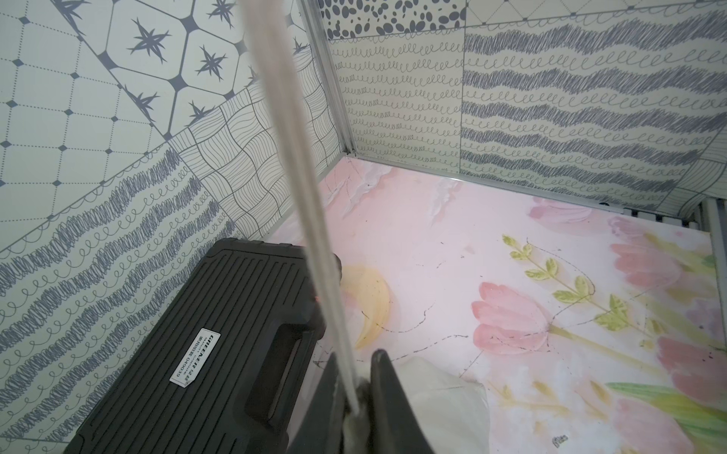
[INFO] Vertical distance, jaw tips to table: 302 mm
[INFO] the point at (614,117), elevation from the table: 120 mm
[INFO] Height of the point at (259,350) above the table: 77 mm
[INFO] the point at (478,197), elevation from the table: 0 mm
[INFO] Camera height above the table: 404 mm
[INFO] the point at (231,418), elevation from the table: 78 mm
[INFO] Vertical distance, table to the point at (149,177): 233 mm
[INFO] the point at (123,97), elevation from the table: 333 mm
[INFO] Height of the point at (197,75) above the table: 315 mm
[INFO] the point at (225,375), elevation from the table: 78 mm
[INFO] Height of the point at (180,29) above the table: 373 mm
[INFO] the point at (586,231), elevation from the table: 0 mm
